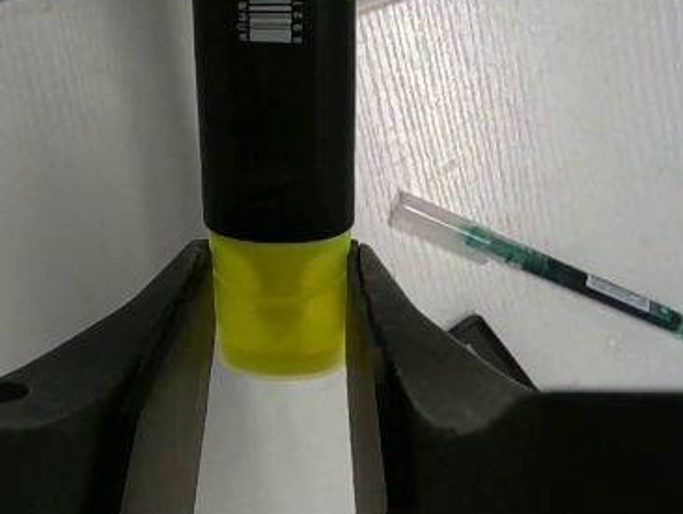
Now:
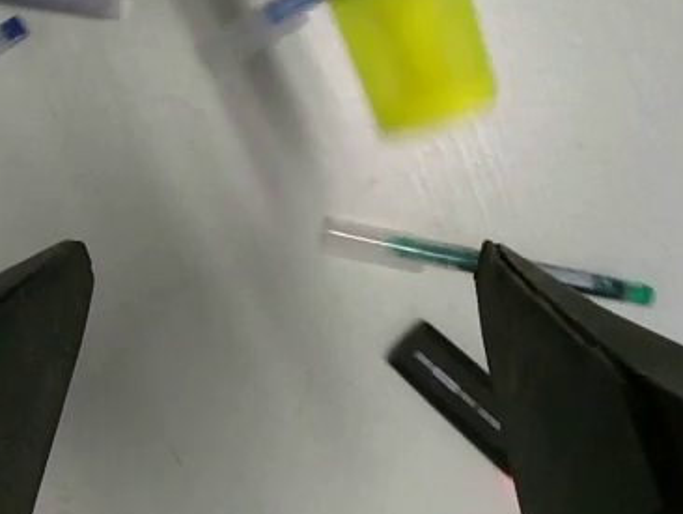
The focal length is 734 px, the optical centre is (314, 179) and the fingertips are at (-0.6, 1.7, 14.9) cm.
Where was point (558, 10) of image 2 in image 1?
[668, 32]
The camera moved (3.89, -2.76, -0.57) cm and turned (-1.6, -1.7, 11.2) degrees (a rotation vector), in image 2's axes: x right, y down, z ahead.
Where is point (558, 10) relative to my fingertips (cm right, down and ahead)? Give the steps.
Same point in image 1: (668, 32)
Lens distortion: small
Corrected for the turn = (668, 32) rotated by (1.6, 1.7, -11.2) degrees = (660, -61)
Parallax in x = 660 - 558 = 102 px
Pixels from centre = 660 - 314 = 346 px
Depth = (focal length · move right - pixels from centre · move ahead) / parallax = (734 · 3.89 - 346 · (-0.57)) / 102 = (2855.26 - (-197.22)) / 102 = 3052.48 / 102 = 29.9 cm
Right of the camera = (x - centre x) · depth / focal length = (558 - 314) · 29.9 / 734 = 9.9 cm
Down from the camera = (y - centre y) · depth / focal length = (10 - 179) · 29.9 / 734 = -6.9 cm
Offset = (right, down, depth) - fingertips = (9.9, -6.9, 29.9) - (-0.6, 1.7, 14.9) = (10.5, -8.6, 15.0) cm
Between the fingers? no
